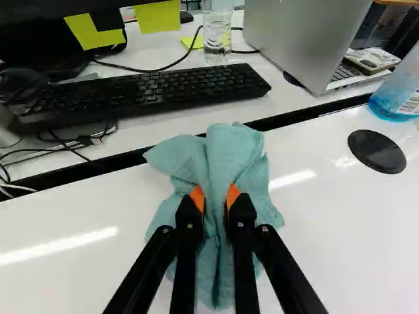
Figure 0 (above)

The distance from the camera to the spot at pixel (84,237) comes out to 7 in.
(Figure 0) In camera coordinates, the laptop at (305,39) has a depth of 11 in.
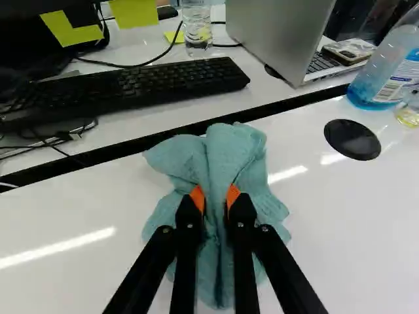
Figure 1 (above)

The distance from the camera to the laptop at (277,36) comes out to 12 in.
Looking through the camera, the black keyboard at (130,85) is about 11 in away.
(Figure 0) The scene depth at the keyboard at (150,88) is 11 in.
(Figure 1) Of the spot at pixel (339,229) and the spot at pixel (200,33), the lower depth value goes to the spot at pixel (339,229).
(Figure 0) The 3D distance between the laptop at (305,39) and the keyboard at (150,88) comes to 12 in.
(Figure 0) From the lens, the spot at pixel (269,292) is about 6 in away.
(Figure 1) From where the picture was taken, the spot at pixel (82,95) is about 10 in away.
